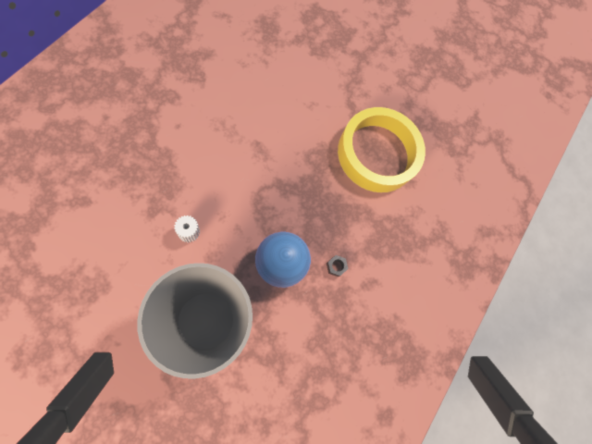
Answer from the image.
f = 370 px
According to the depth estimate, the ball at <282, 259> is 0.335 m from the camera.
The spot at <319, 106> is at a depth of 0.446 m.
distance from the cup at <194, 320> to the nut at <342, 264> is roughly 0.159 m
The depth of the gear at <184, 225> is 0.364 m.
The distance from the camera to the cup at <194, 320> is 0.356 m.
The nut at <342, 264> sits 0.391 m from the camera.
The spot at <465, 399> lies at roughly 0.997 m from the camera.
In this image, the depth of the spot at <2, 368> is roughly 0.325 m.
